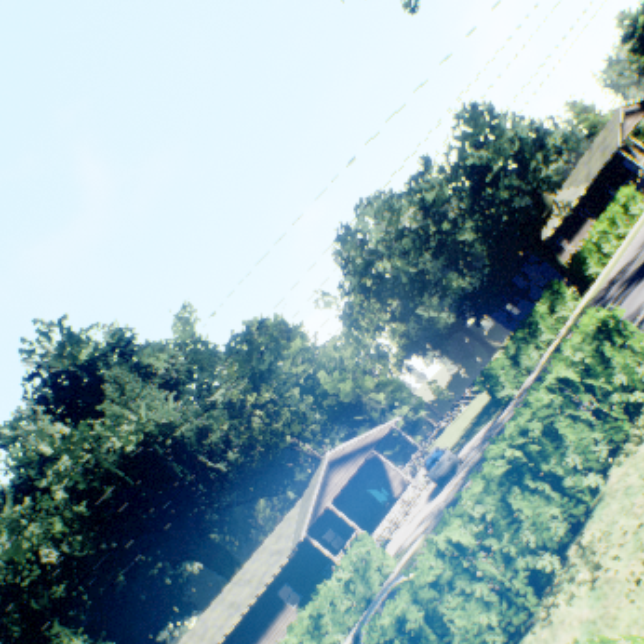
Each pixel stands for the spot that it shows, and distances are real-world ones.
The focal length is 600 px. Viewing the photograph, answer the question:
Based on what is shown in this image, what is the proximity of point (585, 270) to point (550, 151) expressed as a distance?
9.87 m

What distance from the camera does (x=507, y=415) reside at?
2921 cm

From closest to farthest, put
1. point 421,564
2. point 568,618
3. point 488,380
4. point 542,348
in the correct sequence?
point 568,618 < point 421,564 < point 488,380 < point 542,348

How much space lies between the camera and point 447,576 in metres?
9.18

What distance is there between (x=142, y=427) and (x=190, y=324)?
24.8 meters

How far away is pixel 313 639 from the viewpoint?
23.7 meters

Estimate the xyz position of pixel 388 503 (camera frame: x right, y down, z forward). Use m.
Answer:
(5.35, 14.86, 46.56)

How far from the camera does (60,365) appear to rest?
204 ft

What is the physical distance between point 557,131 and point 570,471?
33523 mm

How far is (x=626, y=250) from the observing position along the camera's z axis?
34.8 m

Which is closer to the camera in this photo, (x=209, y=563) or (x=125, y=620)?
(x=125, y=620)

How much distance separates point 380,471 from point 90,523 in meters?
23.9

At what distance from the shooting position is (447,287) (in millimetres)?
45393

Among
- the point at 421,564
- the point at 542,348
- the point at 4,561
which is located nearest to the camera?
the point at 421,564

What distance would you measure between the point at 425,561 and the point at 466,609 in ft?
4.62

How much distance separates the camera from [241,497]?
64.7 m

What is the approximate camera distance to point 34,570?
150 feet

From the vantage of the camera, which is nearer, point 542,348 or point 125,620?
point 542,348

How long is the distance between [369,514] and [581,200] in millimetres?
36194

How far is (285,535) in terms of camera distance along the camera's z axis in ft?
139

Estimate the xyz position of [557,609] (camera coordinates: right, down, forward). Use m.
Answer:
(3.72, 4.55, 8.74)

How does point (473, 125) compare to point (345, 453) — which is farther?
point (345, 453)

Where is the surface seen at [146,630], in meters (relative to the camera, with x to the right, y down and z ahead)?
(-16.21, 28.39, 51.77)
